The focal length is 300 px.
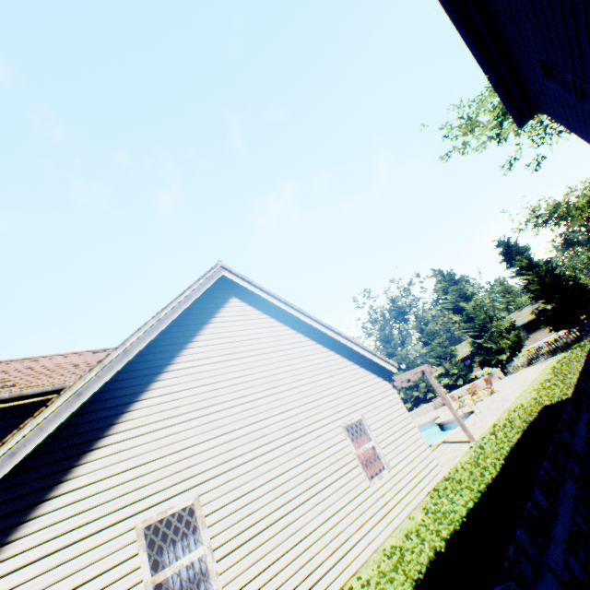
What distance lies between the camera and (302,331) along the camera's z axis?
9477mm

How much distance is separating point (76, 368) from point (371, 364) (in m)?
8.51

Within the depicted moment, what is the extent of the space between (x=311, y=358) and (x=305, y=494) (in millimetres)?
3533

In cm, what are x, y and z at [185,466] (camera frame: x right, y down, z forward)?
(-201, 317, 543)

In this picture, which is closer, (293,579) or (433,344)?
(293,579)

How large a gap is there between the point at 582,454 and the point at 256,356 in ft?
20.4

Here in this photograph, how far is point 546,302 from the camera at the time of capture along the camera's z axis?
2909cm

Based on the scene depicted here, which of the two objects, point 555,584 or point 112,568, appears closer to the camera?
point 555,584

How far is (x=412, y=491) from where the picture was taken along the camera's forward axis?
791cm

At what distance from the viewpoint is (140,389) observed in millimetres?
5824

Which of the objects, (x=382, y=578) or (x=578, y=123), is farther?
(x=578, y=123)

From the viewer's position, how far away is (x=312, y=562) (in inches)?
220

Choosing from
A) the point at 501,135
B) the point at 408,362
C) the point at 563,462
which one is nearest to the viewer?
the point at 563,462

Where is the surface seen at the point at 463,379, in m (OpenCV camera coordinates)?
(19.57, 9.81, 34.31)

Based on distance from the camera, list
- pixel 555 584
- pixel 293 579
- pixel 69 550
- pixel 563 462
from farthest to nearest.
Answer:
pixel 293 579 > pixel 69 550 > pixel 563 462 > pixel 555 584

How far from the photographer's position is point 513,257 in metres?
31.1

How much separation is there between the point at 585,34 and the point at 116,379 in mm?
8607

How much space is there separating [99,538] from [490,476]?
7.95 metres

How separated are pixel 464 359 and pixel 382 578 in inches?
2228

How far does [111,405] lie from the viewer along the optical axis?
539cm

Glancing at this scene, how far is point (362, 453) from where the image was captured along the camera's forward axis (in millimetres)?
8266

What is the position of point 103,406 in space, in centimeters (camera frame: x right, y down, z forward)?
(-345, 200, 532)

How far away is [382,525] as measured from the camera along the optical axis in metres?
6.82
